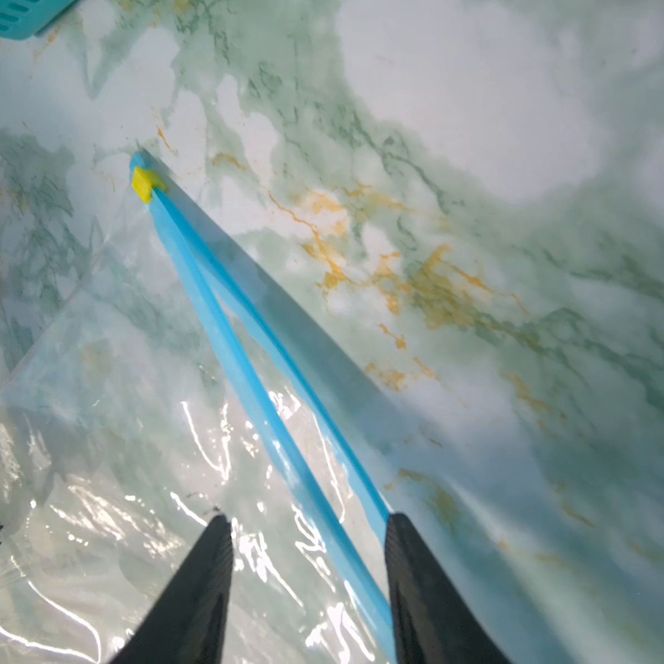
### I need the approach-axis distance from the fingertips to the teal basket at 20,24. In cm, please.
About 16.0 cm along the axis.

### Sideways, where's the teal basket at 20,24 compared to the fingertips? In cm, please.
For the teal basket at 20,24: 13.8 cm to the left.

